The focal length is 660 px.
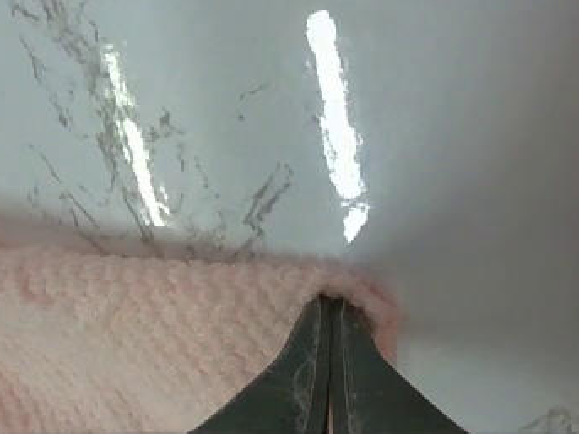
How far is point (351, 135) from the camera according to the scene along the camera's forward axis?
133 mm

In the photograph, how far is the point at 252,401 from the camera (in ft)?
0.30

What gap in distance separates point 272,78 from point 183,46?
0.068 ft

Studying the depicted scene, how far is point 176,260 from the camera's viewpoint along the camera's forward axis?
0.17 meters

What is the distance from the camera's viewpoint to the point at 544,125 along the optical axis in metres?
0.12

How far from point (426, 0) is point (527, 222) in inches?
1.82

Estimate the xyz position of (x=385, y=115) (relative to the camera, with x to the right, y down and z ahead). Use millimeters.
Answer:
(19, -20, 128)

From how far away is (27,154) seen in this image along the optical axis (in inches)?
6.64

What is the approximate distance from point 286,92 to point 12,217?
8.9 centimetres

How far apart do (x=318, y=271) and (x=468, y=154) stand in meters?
0.04

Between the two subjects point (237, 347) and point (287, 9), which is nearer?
point (287, 9)

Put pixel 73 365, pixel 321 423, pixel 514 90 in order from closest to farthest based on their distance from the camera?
pixel 321 423
pixel 514 90
pixel 73 365

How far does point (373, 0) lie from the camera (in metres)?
0.12

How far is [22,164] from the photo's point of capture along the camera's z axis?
17.1 centimetres

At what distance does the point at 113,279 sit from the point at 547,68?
11.3cm

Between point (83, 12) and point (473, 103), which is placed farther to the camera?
point (83, 12)

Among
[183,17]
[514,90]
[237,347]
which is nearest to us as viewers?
[514,90]

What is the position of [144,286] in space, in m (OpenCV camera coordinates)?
(-0.036, 0.017, 0.166)

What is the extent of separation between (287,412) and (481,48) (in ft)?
0.24

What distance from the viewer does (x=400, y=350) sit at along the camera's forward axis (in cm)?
15.0

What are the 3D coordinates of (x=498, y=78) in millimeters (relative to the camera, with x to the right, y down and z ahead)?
(38, -25, 117)

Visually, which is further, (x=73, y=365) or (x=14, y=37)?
(x=73, y=365)

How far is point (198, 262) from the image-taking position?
162mm
